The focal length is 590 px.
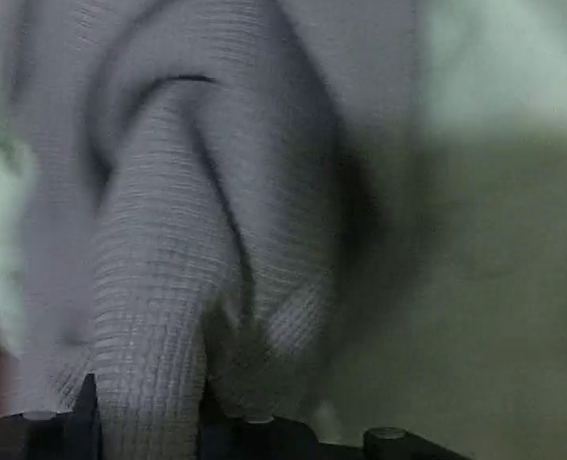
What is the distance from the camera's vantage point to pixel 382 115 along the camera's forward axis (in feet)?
0.45

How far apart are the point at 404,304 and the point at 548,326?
4.2cm

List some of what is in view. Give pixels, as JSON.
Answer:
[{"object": "garment", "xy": [205, 15]}]

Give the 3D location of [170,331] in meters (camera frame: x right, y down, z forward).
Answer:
(-0.018, 0.016, 0.093)

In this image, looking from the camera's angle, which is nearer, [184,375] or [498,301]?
[184,375]

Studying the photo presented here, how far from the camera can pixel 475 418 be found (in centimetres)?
13.0

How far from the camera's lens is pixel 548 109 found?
4.65 inches

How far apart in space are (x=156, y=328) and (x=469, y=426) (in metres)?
0.08

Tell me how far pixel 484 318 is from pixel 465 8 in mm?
72

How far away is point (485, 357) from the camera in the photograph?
13.0 centimetres

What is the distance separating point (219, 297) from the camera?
3.80 inches

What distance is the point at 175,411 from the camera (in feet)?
0.30

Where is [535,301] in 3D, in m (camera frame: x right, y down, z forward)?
(0.054, 0.014, 0.120)

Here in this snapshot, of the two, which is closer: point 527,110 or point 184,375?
point 184,375

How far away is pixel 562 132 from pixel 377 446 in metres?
0.07

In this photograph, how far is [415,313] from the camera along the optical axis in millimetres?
148

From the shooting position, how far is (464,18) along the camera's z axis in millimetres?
135
